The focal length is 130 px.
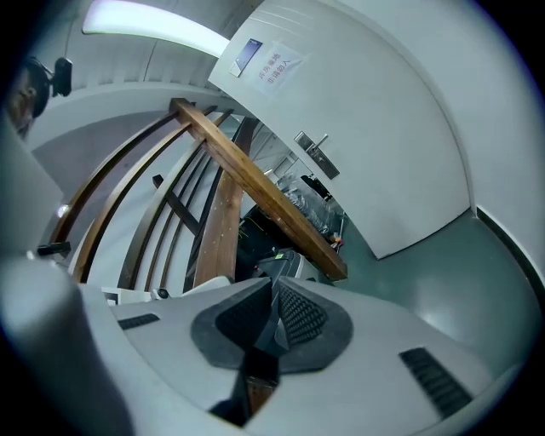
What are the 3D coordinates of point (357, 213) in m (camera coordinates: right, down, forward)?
(0.575, -0.029, 0.794)

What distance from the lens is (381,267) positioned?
0.84m

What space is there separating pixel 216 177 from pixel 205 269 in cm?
249.2

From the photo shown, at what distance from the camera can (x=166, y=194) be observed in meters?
0.52

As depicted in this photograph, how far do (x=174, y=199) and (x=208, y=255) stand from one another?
6.129 ft

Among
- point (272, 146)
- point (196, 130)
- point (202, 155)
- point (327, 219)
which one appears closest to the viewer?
point (196, 130)

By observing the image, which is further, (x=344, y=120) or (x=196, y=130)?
(x=196, y=130)

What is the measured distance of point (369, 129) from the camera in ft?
1.71

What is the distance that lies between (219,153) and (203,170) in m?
2.03

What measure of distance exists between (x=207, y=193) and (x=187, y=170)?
2.259 ft

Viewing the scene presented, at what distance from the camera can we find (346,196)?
30.34 inches

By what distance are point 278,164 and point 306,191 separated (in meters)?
3.49

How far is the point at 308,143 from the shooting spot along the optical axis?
0.69 metres

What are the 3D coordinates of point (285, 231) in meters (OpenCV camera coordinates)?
(0.100, 0.114, 1.056)

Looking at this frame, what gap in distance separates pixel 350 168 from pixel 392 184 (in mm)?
285

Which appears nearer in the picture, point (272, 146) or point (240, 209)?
point (240, 209)

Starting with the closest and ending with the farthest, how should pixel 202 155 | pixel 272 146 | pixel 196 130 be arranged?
pixel 196 130 < pixel 202 155 < pixel 272 146

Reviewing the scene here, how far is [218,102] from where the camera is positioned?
1.27 meters

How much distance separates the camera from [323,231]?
5.155 ft

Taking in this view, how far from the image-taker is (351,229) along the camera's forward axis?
153.8 centimetres

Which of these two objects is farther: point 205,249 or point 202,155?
point 202,155

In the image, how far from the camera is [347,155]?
0.64 m

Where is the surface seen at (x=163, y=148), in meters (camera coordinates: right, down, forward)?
(-0.698, -0.435, 0.603)
